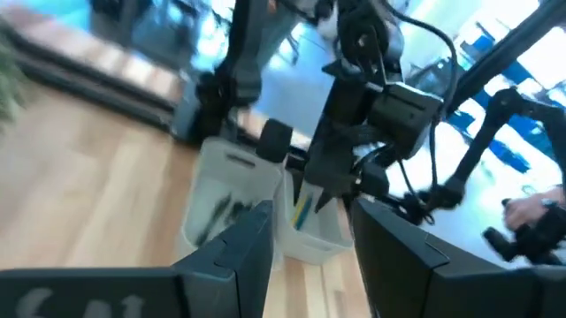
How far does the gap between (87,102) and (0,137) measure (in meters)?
0.13

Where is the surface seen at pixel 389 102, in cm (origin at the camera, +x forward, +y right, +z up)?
(33.2, 12.0, 6.9)

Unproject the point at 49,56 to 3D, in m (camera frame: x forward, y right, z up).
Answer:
(0.479, -0.400, 0.178)

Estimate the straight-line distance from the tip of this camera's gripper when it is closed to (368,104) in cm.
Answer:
27.4

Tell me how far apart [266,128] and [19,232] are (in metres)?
0.31

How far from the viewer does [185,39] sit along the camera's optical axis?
225.2 centimetres

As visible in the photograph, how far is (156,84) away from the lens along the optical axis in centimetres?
59.4

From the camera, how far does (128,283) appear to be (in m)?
0.04

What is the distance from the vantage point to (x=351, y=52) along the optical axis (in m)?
0.34

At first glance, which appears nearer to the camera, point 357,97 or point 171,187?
point 357,97

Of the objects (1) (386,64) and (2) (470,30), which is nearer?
(1) (386,64)

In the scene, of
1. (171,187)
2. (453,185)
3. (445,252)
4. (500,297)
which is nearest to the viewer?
(500,297)

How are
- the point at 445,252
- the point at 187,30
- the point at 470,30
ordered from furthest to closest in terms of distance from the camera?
the point at 470,30
the point at 187,30
the point at 445,252

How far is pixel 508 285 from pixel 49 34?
71.8cm

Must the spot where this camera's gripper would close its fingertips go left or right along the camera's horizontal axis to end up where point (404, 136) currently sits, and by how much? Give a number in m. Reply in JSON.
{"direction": "right", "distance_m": 0.124}

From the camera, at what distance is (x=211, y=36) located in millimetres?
2522

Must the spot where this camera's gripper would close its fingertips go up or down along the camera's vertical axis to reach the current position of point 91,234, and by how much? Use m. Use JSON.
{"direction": "down", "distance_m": 0.071}

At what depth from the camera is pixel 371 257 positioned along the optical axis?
3.43 inches

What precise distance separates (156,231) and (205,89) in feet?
0.85

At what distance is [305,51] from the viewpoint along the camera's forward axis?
396.5cm

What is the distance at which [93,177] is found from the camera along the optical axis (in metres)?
0.40

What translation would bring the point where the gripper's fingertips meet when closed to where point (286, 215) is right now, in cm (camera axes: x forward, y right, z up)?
(32.6, -1.0, -6.2)

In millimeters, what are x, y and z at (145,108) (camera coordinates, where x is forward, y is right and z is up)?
(518, -255, 98)

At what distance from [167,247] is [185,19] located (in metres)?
2.56

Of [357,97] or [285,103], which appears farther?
[285,103]

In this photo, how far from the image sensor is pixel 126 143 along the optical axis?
465 millimetres

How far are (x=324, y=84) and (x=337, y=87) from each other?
334.2 centimetres
